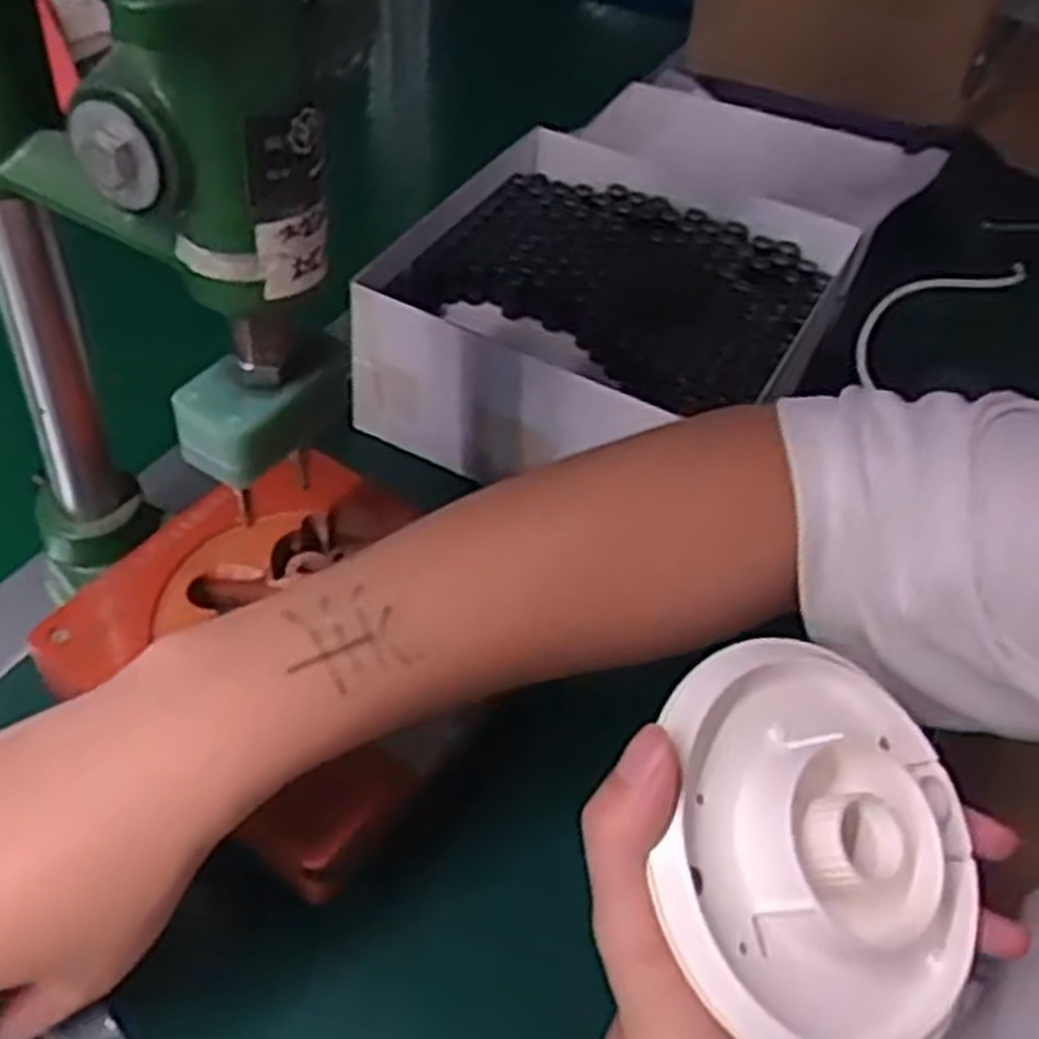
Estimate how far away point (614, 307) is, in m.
0.564
